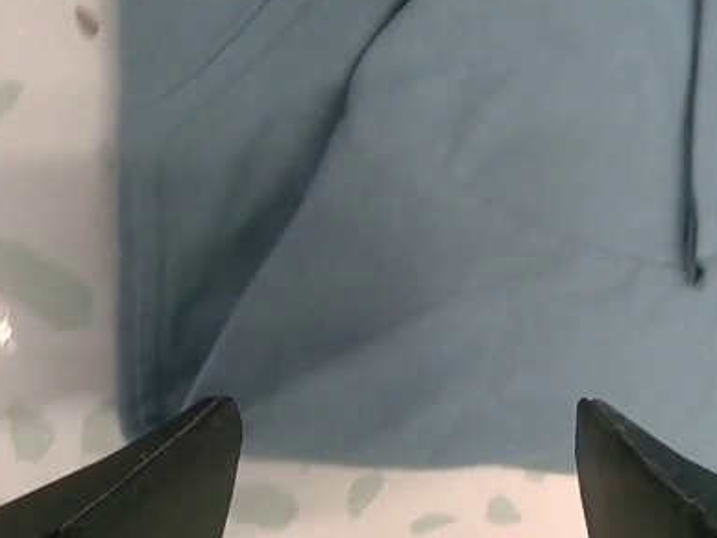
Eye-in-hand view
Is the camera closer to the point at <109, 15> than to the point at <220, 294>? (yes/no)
Yes

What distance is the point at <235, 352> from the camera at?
I'd estimate 172 mm.

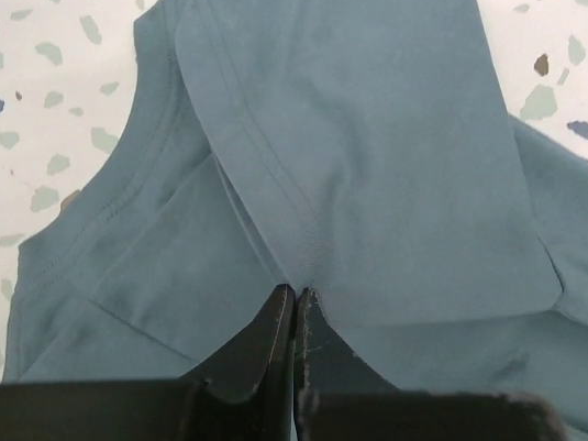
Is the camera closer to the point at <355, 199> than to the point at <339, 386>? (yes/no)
No

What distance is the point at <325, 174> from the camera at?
I'd estimate 221 mm.

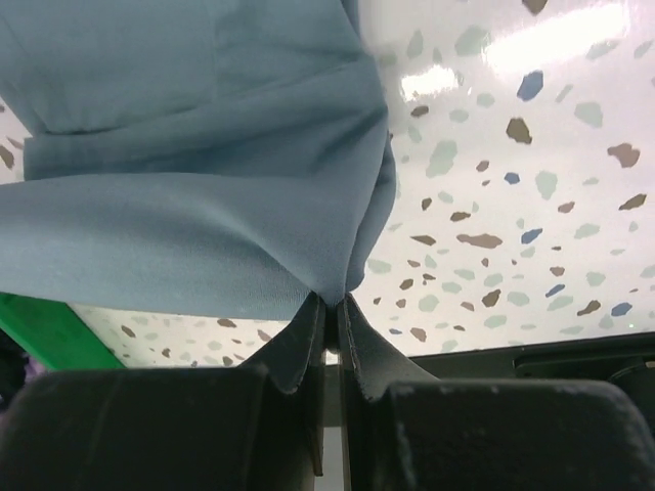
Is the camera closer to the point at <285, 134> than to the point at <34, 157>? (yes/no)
Yes

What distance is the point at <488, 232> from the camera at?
I'd estimate 283 mm.

